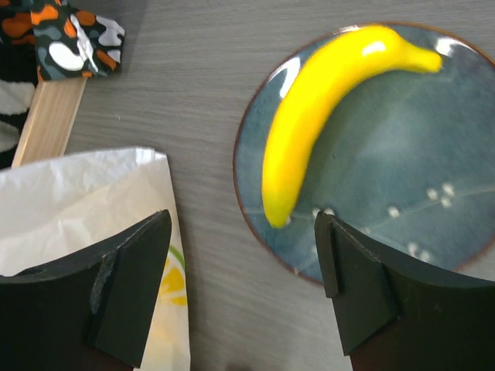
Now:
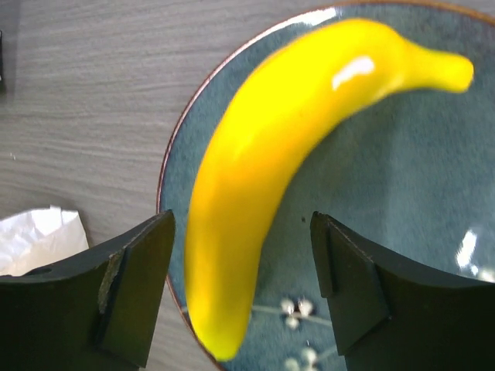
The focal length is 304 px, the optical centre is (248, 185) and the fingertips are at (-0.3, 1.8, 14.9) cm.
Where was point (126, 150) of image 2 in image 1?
[210, 114]
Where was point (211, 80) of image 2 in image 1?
[279, 69]
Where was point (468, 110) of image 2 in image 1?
[442, 89]
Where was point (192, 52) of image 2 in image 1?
[268, 51]
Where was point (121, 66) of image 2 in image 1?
[215, 58]
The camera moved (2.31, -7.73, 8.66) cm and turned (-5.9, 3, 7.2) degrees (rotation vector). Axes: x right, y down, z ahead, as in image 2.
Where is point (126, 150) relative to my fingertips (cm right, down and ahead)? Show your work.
Same point in image 1: (210, 114)
Lens distortion: small
Corrected for the turn = (210, 114) rotated by (5.9, -3, -7.2) degrees = (181, 86)
Shift in y = 86 - 150 = -64 px
Pixels from centre = 86 - 185 = -99 px
Depth = (focal length · move down - pixels from centre · move ahead) / shift = (304 · (-7.73) - (-99) · 8.66) / (-64) = (-2349.92 - (-857.34)) / (-64) = -1492.58 / (-64) = 23.3 cm
Right of the camera = (x - centre x) · depth / focal length = (126 - 248) · 23.3 / 304 = -9.4 cm
Down from the camera = (y - centre y) · depth / focal length = (150 - 185) · 23.3 / 304 = -2.7 cm
From the fingertips = (right, down, depth) - fingertips = (-9.4, -2.7, 23.3) - (-0.3, 1.8, 14.9) = (-9.1, -4.5, 8.4) cm
Between the fingers? no
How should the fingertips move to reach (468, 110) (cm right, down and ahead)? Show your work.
Same point in image 1: (442, 89)
Lens distortion: small
Corrected for the turn = (442, 89) rotated by (5.9, -3, -7.2) degrees = (412, 34)
Shift in y = 34 - 110 = -76 px
Pixels from centre = 34 - 185 = -151 px
Depth = (focal length · move down - pixels from centre · move ahead) / shift = (304 · (-7.73) - (-151) · 8.66) / (-76) = (-2349.92 - (-1307.66)) / (-76) = -1042.26 / (-76) = 13.7 cm
Right of the camera = (x - centre x) · depth / focal length = (468 - 248) · 13.7 / 304 = 9.9 cm
Down from the camera = (y - centre y) · depth / focal length = (110 - 185) · 13.7 / 304 = -3.4 cm
From the fingertips = (right, down, depth) - fingertips = (9.9, -3.4, 13.7) - (-0.3, 1.8, 14.9) = (10.2, -5.2, -1.2) cm
Between the fingers? no
